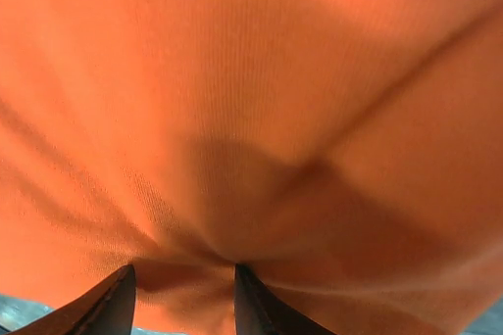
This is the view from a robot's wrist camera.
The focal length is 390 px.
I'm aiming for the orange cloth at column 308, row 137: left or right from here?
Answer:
right
